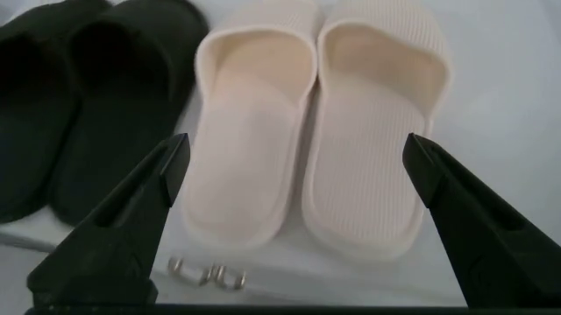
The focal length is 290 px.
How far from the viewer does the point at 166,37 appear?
0.824ft

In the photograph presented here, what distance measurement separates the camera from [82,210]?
0.267 m

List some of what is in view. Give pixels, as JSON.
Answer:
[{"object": "cream slippers", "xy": [368, 130]}]

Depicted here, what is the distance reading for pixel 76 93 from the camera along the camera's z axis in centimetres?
30.6

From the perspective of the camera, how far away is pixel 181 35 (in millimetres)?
269
